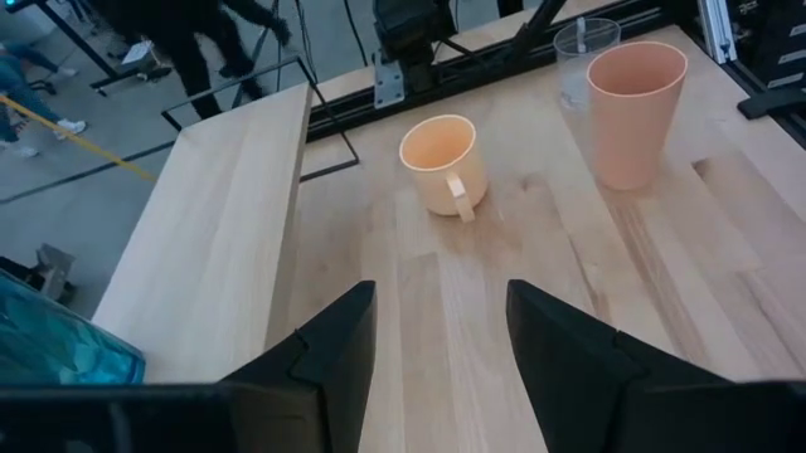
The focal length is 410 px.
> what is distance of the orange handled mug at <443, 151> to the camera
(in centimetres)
About 48.6 centimetres
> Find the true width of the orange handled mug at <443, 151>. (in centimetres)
About 7.5 centimetres
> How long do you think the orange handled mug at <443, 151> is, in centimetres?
About 11.3 centimetres
